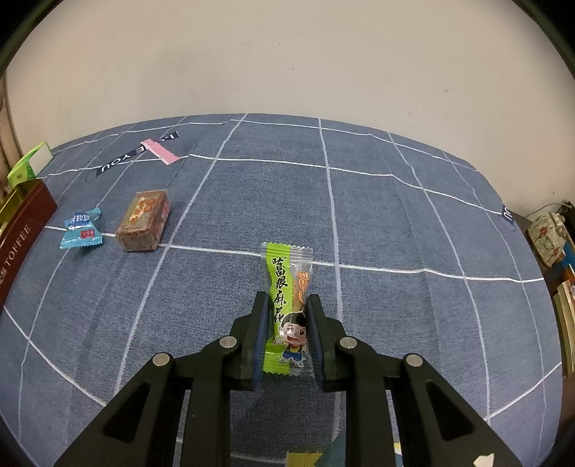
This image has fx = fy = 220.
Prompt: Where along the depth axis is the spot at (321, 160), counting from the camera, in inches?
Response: approx. 9.4 inches

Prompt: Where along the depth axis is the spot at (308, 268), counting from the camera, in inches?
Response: approx. 5.2 inches

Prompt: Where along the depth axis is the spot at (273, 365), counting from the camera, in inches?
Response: approx. 3.9 inches

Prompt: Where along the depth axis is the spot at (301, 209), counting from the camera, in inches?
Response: approx. 7.2 inches

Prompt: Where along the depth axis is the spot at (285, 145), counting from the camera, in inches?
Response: approx. 10.1 inches

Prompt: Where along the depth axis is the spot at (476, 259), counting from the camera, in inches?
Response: approx. 6.3 inches

